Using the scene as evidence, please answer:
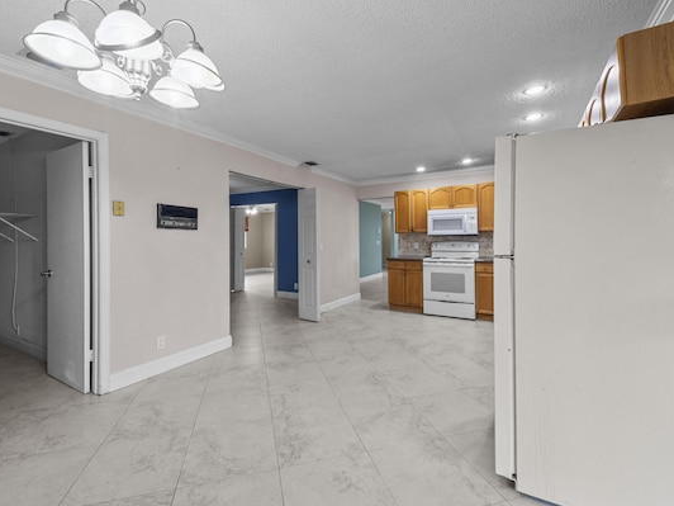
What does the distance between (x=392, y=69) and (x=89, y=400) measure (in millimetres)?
3482

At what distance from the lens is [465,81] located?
2.60 metres

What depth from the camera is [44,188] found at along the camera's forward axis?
347 cm

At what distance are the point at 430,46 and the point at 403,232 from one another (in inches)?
169

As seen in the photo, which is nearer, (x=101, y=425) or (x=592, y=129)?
(x=592, y=129)

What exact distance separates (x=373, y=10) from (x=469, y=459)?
257 centimetres

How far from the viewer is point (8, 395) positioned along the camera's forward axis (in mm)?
2692

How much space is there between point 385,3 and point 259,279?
9402 mm

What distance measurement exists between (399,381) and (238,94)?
9.37ft

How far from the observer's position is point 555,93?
2.84 metres

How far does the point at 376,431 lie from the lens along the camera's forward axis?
221 cm

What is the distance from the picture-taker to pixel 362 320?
527 centimetres

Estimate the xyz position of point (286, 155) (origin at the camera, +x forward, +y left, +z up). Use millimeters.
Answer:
(4664, 718, 1391)

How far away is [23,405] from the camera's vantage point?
254 centimetres

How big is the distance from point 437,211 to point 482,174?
92cm

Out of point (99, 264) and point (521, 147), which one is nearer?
point (521, 147)

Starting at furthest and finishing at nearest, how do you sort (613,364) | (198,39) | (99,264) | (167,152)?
1. (167,152)
2. (99,264)
3. (198,39)
4. (613,364)

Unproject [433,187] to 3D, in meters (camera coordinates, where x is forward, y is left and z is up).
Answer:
(5.96, -1.74, 1.19)

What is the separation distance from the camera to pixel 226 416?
7.87ft

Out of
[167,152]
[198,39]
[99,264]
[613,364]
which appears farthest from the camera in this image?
[167,152]

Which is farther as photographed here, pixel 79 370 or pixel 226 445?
pixel 79 370

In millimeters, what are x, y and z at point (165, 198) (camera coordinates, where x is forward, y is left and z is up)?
(3164, 1669, 530)

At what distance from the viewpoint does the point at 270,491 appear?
1.69 m
